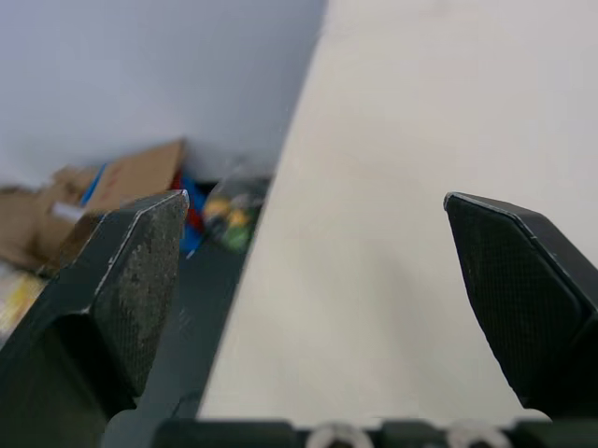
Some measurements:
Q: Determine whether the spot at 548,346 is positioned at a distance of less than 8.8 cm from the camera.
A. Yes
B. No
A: A
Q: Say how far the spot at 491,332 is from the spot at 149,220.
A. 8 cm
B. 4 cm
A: A
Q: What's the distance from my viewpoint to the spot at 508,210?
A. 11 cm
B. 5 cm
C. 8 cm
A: C
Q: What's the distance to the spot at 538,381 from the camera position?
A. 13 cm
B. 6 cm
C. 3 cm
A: B
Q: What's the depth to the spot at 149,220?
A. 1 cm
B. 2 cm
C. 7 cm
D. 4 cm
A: C
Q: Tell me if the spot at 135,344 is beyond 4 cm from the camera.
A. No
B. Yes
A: B
